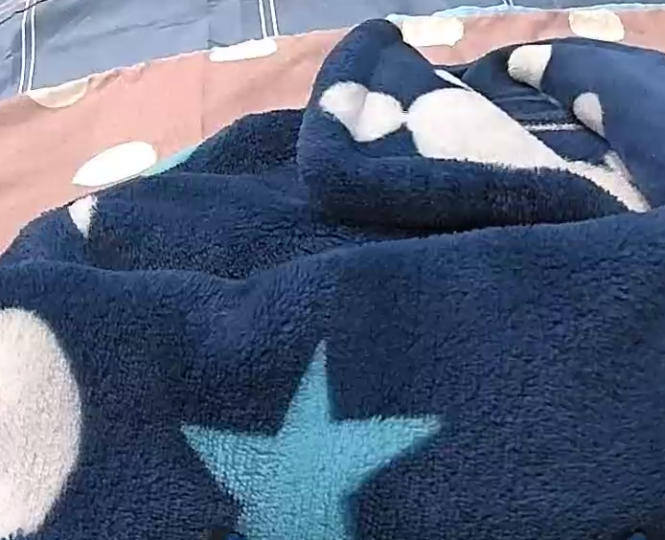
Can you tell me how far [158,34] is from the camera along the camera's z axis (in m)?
0.664

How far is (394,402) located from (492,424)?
19 millimetres

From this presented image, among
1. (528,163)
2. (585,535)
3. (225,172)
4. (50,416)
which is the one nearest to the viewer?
(585,535)

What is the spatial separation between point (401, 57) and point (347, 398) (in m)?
0.151

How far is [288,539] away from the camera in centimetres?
10.2

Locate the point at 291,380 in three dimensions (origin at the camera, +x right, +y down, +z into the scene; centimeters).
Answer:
(-0.8, 2.1, 11.4)

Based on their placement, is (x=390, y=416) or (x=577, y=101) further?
(x=577, y=101)

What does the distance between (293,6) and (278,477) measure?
677 millimetres

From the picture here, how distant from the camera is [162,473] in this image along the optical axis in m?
0.109

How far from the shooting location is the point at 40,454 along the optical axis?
109mm

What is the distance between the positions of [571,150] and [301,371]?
14.3cm

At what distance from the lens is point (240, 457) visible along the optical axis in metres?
0.110

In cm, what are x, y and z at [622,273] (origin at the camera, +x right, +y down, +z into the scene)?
(6.0, -0.1, 11.3)

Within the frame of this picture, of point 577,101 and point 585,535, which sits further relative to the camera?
point 577,101

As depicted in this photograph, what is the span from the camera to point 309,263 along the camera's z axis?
0.126 metres

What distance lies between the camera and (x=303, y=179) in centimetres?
16.1

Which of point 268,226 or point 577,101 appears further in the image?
point 577,101

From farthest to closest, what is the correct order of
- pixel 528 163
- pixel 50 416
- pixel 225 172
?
pixel 225 172 > pixel 528 163 > pixel 50 416

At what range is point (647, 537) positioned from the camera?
0.085 m

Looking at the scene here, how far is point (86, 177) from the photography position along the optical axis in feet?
1.393

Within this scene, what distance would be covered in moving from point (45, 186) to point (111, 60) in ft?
1.041

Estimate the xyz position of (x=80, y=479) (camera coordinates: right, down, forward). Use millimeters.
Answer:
(-53, 40, 108)

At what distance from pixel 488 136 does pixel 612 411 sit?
0.090 meters
